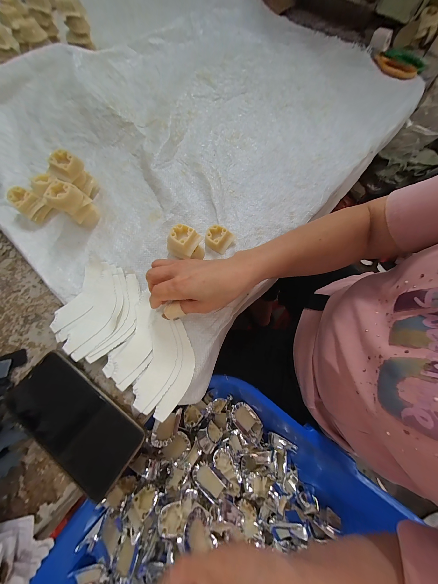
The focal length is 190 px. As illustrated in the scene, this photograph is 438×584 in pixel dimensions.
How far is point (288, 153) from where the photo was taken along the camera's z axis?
0.38m

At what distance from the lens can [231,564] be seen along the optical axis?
162 mm

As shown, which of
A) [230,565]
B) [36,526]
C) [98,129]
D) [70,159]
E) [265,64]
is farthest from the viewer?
[265,64]

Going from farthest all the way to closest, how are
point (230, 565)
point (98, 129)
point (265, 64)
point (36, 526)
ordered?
point (265, 64), point (98, 129), point (36, 526), point (230, 565)

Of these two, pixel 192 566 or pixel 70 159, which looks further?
pixel 70 159

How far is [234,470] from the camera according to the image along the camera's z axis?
30.1 cm

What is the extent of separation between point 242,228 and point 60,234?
0.30 m

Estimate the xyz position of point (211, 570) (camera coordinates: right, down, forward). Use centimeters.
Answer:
(-0.7, 23.4, 16.1)

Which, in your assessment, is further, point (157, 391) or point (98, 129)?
point (98, 129)

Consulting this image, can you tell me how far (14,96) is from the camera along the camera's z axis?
352 millimetres

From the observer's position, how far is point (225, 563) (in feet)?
0.54

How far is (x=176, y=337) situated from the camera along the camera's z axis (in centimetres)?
25.7

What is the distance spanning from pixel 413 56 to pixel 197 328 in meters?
0.92

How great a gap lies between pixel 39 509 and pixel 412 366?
15.78 inches

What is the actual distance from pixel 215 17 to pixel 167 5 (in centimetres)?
15.7

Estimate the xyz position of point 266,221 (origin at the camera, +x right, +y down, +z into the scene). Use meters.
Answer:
(0.081, -0.119, 0.324)

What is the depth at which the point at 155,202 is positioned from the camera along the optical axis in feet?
1.09

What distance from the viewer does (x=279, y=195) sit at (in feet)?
1.13

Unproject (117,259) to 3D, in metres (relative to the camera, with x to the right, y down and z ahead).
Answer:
(-0.156, -0.051, 0.296)

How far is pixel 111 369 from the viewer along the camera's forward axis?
240mm

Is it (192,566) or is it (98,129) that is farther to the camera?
(98,129)

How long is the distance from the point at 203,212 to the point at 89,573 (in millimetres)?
623

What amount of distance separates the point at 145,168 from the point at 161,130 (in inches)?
3.76
